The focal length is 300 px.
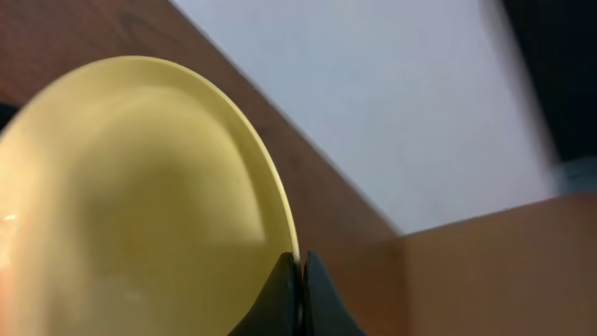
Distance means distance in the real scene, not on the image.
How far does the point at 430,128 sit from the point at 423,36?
18.6cm

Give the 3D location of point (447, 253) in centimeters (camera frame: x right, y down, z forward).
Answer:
(37.0, 21.1, 73.6)

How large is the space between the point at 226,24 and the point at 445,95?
39.3 centimetres

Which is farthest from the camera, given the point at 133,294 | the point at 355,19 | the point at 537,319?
the point at 537,319

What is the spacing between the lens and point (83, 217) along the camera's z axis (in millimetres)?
121

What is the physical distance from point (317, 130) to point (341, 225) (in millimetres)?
202

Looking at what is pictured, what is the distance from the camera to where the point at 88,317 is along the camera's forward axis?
116 millimetres

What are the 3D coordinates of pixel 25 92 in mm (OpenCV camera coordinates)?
(-249, -68, 276)

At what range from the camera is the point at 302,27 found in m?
0.477

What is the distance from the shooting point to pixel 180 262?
0.115m

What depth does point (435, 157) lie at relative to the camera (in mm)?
638

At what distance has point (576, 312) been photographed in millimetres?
532

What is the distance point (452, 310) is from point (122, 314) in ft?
2.355

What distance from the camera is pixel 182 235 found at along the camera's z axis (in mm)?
115

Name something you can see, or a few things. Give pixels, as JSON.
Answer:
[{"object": "pale yellow plate", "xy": [140, 205]}]

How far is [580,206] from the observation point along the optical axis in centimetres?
62.5

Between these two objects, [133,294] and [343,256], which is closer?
[133,294]

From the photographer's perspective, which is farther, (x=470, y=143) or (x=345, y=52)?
(x=470, y=143)
